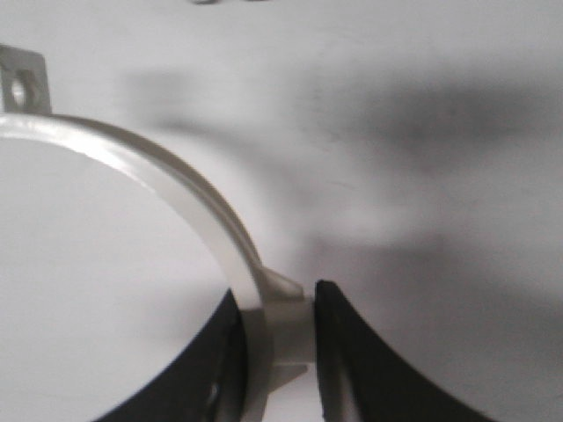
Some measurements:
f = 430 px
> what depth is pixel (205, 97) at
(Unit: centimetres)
15.5 cm.
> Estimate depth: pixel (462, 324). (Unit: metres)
0.157 m.
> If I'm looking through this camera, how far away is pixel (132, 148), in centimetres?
Its depth is about 9.9 cm.
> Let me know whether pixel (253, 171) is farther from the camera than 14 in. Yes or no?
no
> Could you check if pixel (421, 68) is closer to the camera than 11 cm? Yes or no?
no
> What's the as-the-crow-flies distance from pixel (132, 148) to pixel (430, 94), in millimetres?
Around 101 mm, point to point.
